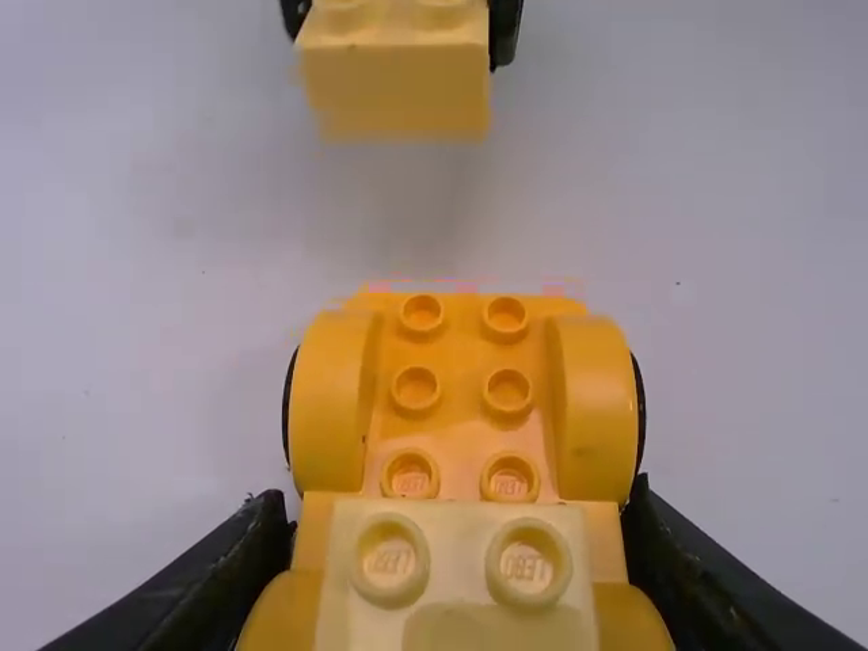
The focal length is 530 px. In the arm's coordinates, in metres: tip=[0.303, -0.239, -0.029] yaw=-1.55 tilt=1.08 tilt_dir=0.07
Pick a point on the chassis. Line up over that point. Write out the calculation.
Chassis: pixel (459, 350)
Where the gripper would land: (448, 522)
Offset right in the image ≈ 0.003 m
Offset up in the image ≈ 0.028 m
Image right, in the arm's axes = (cos(yaw), sin(yaw)) = (cos(-1.55), sin(-1.55)) = (0.021, -1.000)
Image up, in the arm's axes = (-sin(yaw), cos(yaw)) = (1.000, 0.021)
Move = offset right × image right + offset up × image up = 0.003 × (0.021, -1.000) + 0.028 × (1.000, 0.021) = (0.028, -0.002) m
Target = tip + move = (0.303, -0.239) + (0.028, -0.002) = (0.331, -0.241) m
Distance to move = √(0.028² + (-0.002)²) = 0.028 m
Lined up to begin with (within 0.02 m)? 0.028 ≥ 0.02, so no
